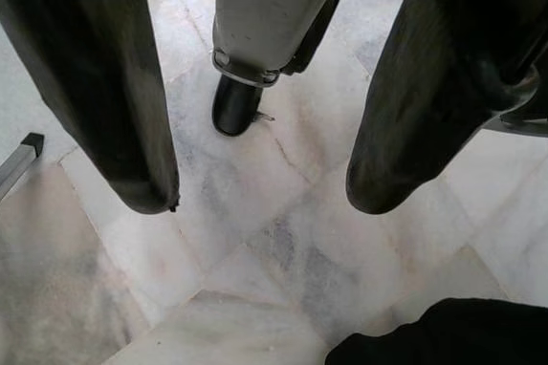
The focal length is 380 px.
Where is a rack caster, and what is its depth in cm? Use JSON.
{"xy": [236, 100], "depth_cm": 57.4}
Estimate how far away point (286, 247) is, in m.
0.669
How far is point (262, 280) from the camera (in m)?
0.669
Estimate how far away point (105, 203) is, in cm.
62.2
